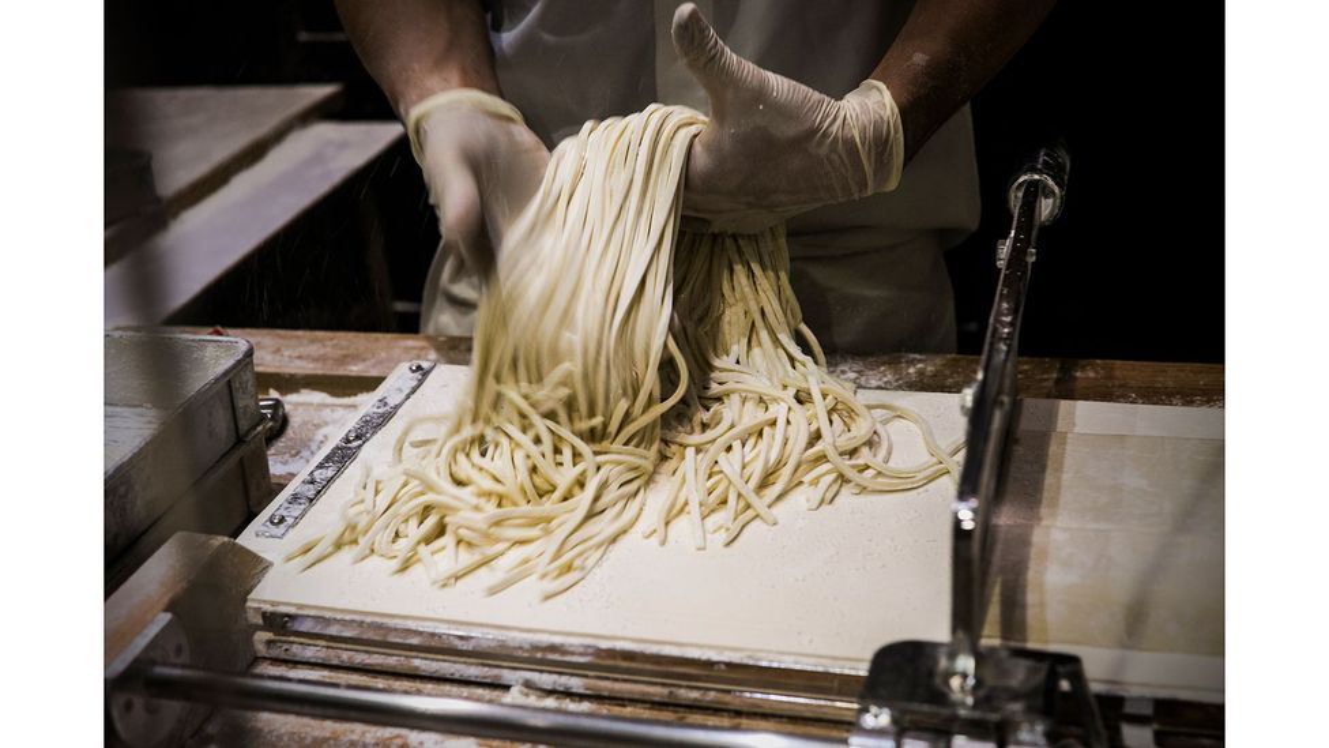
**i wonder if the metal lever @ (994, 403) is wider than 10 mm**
yes

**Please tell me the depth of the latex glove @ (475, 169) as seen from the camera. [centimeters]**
around 129.5 cm

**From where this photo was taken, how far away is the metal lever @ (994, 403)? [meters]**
around 1.191 m

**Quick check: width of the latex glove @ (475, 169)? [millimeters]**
around 86 mm

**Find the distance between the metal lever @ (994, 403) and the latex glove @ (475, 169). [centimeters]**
around 39.0 cm

